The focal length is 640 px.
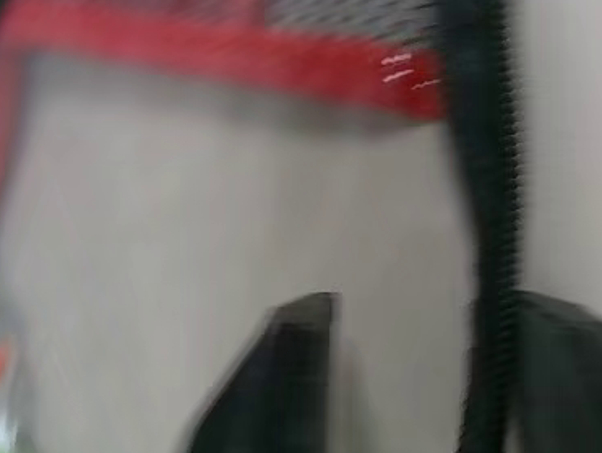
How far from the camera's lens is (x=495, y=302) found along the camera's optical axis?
0.096 m

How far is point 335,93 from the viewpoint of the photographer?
120mm

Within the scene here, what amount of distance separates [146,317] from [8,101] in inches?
3.14

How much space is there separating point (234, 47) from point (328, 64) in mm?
25

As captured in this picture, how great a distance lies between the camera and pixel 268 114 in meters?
0.131

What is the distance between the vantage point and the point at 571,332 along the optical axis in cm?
8.1

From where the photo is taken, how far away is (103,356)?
0.173m

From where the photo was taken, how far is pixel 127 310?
6.59 inches

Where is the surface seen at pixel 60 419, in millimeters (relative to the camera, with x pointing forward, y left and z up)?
(181, 66, -54)

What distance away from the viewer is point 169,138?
0.152 metres

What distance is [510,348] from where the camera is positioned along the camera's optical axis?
0.091 meters

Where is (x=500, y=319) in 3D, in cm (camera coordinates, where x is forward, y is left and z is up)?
(9.4, -3.0, -1.4)

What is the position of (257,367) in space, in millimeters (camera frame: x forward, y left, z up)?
(79, 5, -17)

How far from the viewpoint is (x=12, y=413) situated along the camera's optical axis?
0.190 m

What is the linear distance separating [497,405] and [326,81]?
6.6 cm
